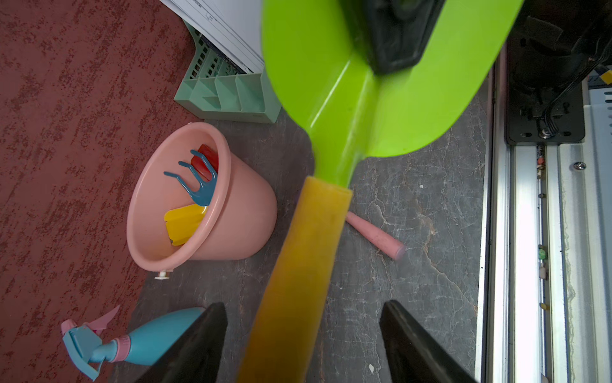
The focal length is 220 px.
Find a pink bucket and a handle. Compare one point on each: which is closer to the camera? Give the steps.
Pink bucket: at (236, 226), depth ≈ 32.8 cm
Handle: at (287, 319), depth ≈ 6.6 cm
Compare the depths: 6.6 < 32.8
Answer: handle
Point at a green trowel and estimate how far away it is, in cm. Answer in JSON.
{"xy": [319, 32], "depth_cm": 6.2}
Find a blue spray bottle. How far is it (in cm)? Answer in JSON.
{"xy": [139, 347], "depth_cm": 33.4}
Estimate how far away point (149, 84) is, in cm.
57.3
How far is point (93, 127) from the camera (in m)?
0.485
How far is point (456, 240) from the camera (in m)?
0.296
